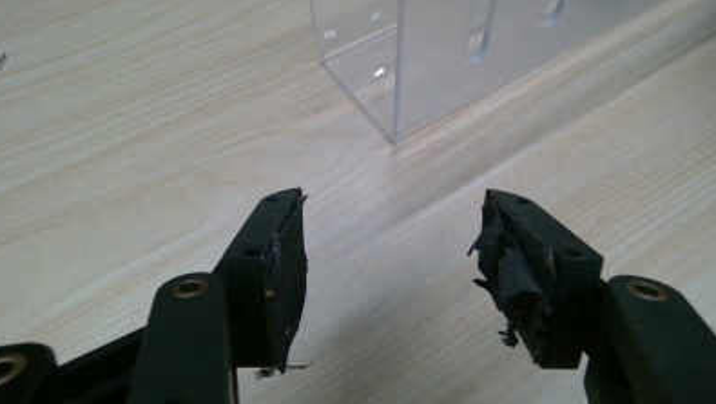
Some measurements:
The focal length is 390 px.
Operator: the camera and the spot at pixel <593, 207> less than 0.07 m apart? Reply YES or NO.
Robot: NO
Operator: Depth-wise, which is further back, the spot at pixel <399, 2> or the spot at pixel <350, 156>?
Robot: the spot at pixel <350, 156>
Operator: does the spot at pixel <180, 116> sit closer to the lens than the spot at pixel <212, 296> does
Reply YES or NO.
Robot: NO
